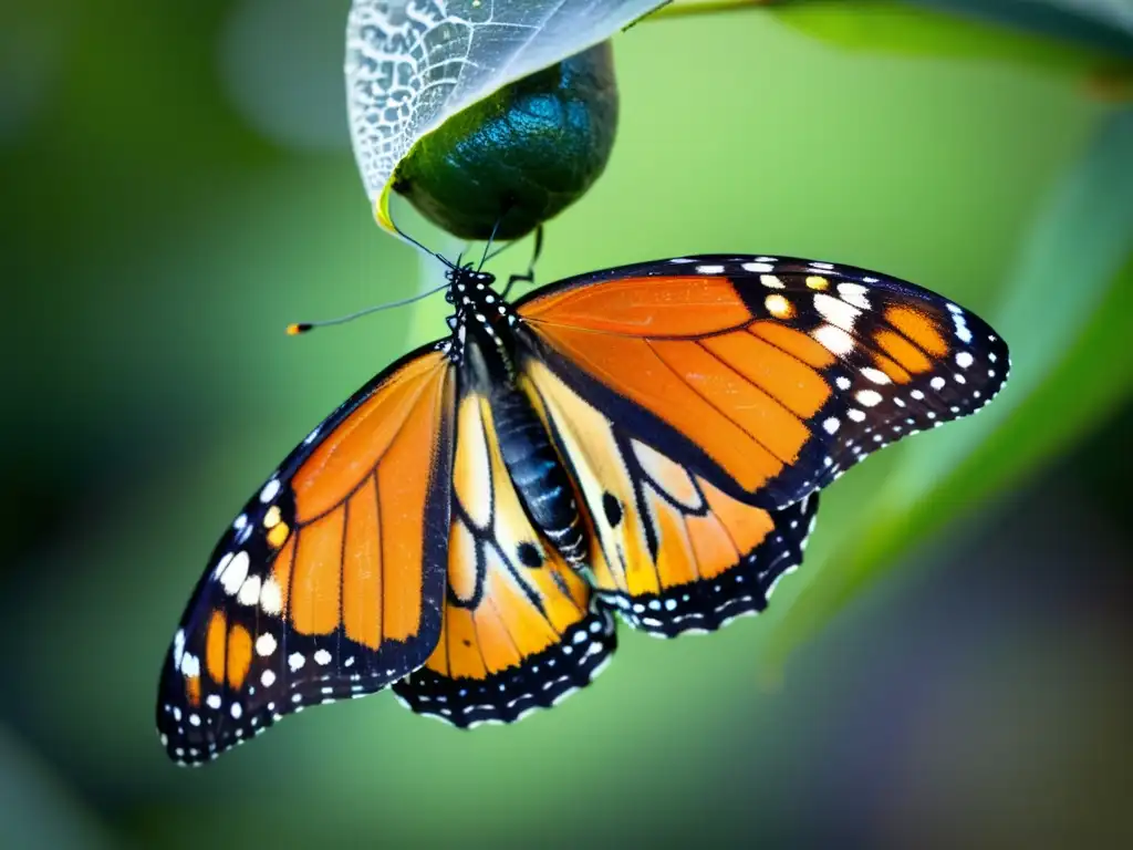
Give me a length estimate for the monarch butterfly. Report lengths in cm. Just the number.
9
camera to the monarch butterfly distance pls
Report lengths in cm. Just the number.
19
